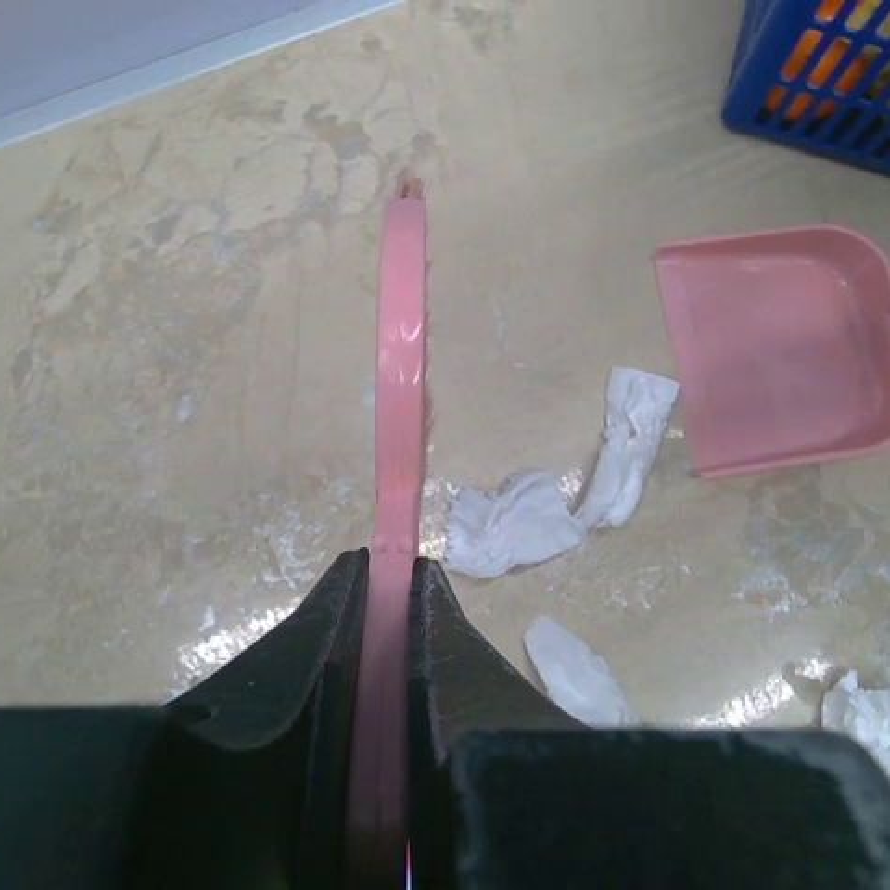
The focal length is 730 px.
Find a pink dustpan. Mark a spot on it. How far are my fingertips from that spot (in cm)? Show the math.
Where the fingertips would meet: pixel (390, 570), depth ≈ 14.8 cm
Pink dustpan: pixel (796, 334), depth ≈ 43.2 cm
Forward = object depth - fingertip depth = 43.2 - 14.8 = 28.4 cm
Right of the fingertips ≈ 22.8 cm
Down from the fingertips ≈ -9.4 cm
Straight-line distance = √(forward² + right² + down²) = √(28.4² + 22.8² + (-9.4)²) = 37.6 cm
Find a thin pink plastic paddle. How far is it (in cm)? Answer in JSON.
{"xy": [375, 807], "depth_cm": 10.0}
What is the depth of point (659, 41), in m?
0.479
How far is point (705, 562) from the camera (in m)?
0.398
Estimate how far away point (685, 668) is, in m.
0.385
